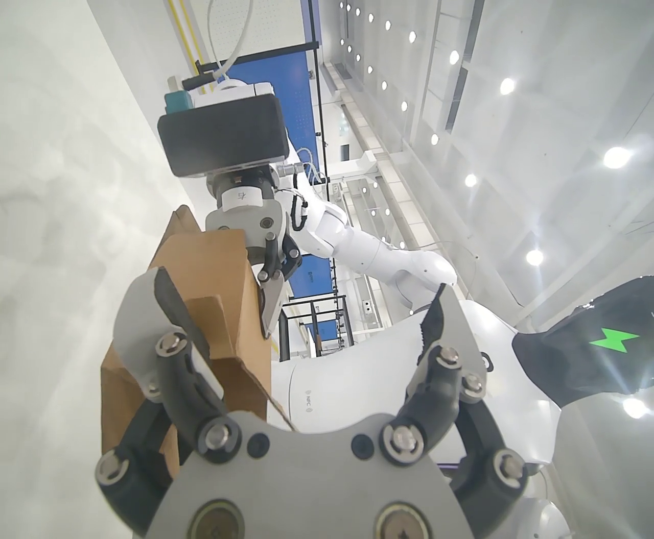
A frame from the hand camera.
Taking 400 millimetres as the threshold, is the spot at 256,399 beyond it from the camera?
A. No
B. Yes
A.
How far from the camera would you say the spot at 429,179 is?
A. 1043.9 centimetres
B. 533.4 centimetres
B.
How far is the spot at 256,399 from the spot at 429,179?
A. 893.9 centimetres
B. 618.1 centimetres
B.
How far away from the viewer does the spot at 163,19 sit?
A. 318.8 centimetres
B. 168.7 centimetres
B.
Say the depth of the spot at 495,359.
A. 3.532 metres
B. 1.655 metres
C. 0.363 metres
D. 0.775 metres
C.
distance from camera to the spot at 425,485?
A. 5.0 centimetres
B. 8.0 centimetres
A.
